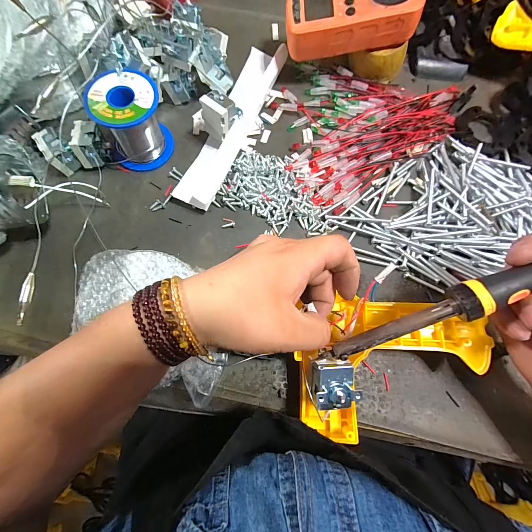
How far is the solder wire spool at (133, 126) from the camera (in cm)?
28.0
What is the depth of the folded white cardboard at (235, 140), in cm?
30.4
